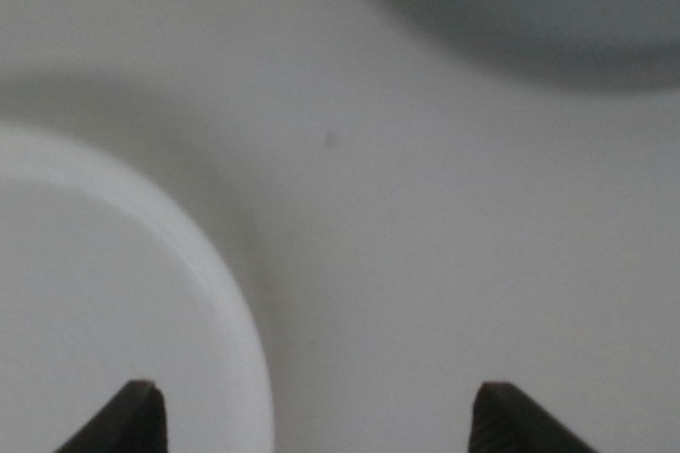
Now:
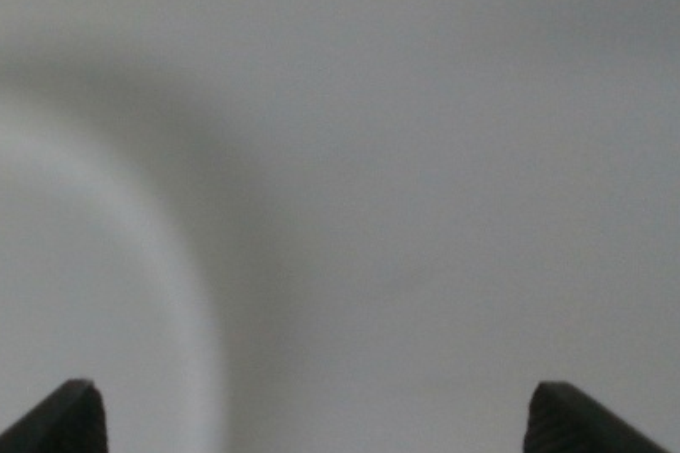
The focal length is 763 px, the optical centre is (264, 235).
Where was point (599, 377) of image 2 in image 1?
[86, 106]
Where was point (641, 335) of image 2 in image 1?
[111, 67]
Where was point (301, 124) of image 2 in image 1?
out of view
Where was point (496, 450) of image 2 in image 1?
[19, 180]
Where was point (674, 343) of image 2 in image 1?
[134, 68]
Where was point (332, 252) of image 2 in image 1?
out of view
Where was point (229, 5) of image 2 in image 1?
out of view
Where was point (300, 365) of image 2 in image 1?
out of view
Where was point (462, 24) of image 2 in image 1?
out of view
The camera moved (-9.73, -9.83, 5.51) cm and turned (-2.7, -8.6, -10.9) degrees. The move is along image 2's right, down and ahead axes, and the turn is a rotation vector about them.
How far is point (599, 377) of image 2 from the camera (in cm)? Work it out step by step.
In image 1: (86, 106)
Lens distortion: small
Without the rotation = (86, 106) rotated by (2.7, 8.6, 10.9) degrees = (232, 52)
Disparity in x = 232 - 599 = -367 px
Pixels from centre = 232 - 264 = -32 px
Depth = (focal length × move right - pixels from centre × move ahead) / disparity = (763 × (-9.73) - (-32) × 5.51) / (-367) = (-7423.99 - (-176.32)) / (-367) = -7247.67 / (-367) = 19.7 cm
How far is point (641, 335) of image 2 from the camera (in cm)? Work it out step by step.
In image 1: (111, 67)
Lens distortion: small
Without the rotation = (111, 67) rotated by (2.7, 8.6, 10.9) degrees = (263, 17)
Disparity in x = 263 - 641 = -378 px
Pixels from centre = 263 - 264 = -1 px
Depth = (focal length × move right - pixels from centre × move ahead) / disparity = (763 × (-9.73) - (-1) × 5.51) / (-378) = (-7423.99 - (-5.51)) / (-378) = -7418.48 / (-378) = 19.6 cm
